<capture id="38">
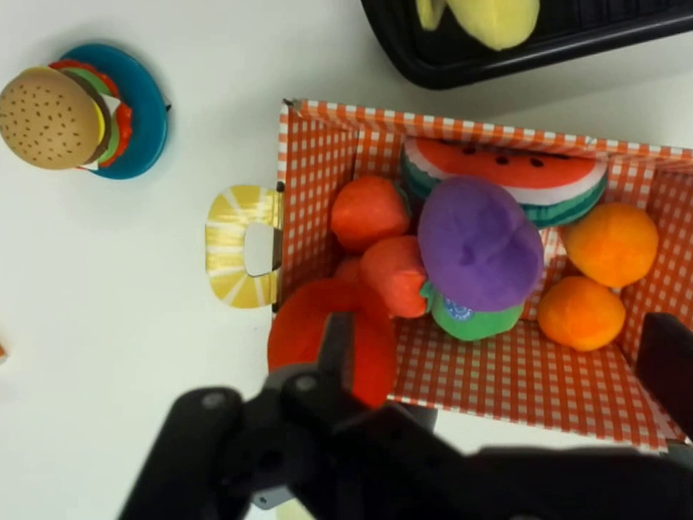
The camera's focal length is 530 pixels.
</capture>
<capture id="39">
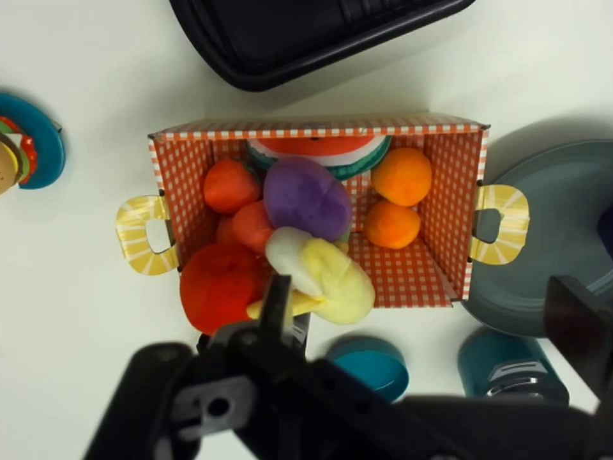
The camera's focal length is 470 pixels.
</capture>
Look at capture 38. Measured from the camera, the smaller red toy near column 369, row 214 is 33.9 centimeters away.
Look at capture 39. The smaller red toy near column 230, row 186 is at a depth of 42.5 centimeters.
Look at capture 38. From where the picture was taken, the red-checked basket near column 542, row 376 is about 35.1 centimeters away.
